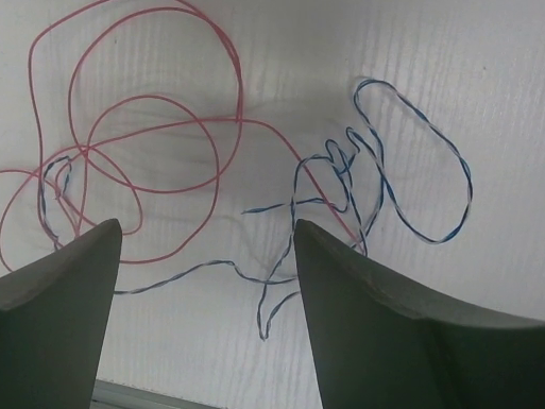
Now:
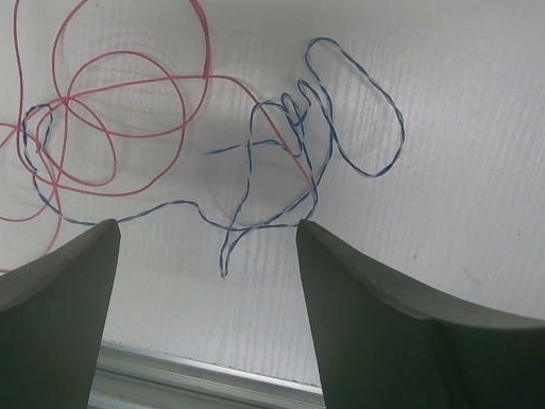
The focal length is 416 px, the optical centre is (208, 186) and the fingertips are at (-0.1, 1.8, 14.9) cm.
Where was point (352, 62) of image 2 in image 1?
[407, 104]
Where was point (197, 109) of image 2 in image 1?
[231, 158]
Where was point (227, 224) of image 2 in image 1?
[265, 277]
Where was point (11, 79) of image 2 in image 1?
[25, 123]
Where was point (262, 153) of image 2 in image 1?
[306, 213]
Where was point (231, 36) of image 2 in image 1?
[266, 75]
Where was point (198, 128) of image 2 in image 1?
[233, 181]
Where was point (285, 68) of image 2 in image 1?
[329, 110]
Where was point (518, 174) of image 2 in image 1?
out of view
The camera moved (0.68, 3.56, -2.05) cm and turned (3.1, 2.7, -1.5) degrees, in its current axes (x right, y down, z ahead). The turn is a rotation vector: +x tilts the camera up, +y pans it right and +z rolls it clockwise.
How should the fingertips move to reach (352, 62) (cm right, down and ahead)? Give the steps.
In image 1: (407, 104)
Lens distortion: small
Corrected for the turn = (407, 104) rotated by (-3.1, -2.7, 1.5) degrees = (384, 133)
Parallax in y = 133 - 62 = 71 px
Pixels from centre = 133 - 186 = -53 px
Depth = (focal length * move down - pixels from centre * move ahead) / parallax = (416 * 3.56 - (-53) * (-2.05)) / 71 = (1480.96 - 108.65) / 71 = 1372.31 / 71 = 19.3 cm
Right of the camera = (x - centre x) * depth / focal length = (352 - 208) * 19.3 / 416 = 6.7 cm
Down from the camera = (y - centre y) * depth / focal length = (62 - 186) * 19.3 / 416 = -5.8 cm
From the fingertips = (right, down, depth) - fingertips = (6.7, -5.8, 19.3) - (-0.1, 1.8, 14.9) = (6.8, -7.6, 4.4) cm
Between the fingers? no
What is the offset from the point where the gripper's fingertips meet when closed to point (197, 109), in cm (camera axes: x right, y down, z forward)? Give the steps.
In image 1: (231, 158)
Lens distortion: small
Corrected for the turn = (231, 158) rotated by (-3.1, -2.7, 1.5) degrees = (212, 181)
Parallax in y = 181 - 109 = 72 px
Pixels from centre = 181 - 186 = -5 px
Depth = (focal length * move down - pixels from centre * move ahead) / parallax = (416 * 3.56 - (-5) * (-2.05)) / 72 = (1480.96 - 10.25) / 72 = 1470.71 / 72 = 20.4 cm
Right of the camera = (x - centre x) * depth / focal length = (197 - 208) * 20.4 / 416 = -0.5 cm
Down from the camera = (y - centre y) * depth / focal length = (109 - 186) * 20.4 / 416 = -3.8 cm
From the fingertips = (right, down, depth) - fingertips = (-0.5, -3.8, 20.4) - (-0.1, 1.8, 14.9) = (-0.4, -5.6, 5.5) cm
Between the fingers? no
